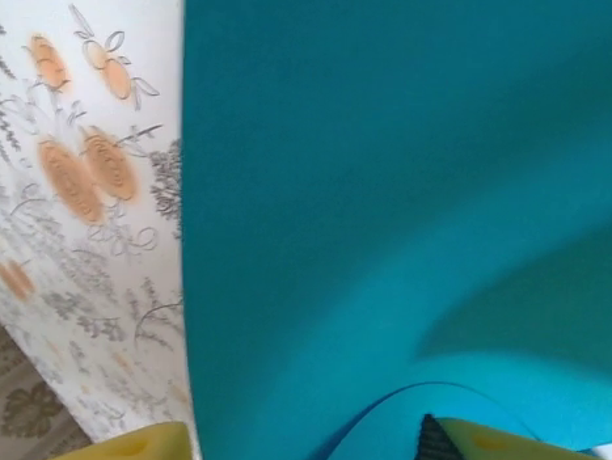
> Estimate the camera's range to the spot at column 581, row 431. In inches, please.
4.2 inches or so.
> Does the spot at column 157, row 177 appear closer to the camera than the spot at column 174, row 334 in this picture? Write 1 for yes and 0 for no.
1
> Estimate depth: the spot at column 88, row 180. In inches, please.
The camera is 8.1 inches from the spot at column 88, row 180.
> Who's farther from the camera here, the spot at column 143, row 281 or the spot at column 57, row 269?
The spot at column 57, row 269, by depth.
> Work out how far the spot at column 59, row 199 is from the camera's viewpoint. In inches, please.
Looks like 9.3 inches.
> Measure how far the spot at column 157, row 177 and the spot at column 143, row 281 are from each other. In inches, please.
The distance is about 2.8 inches.
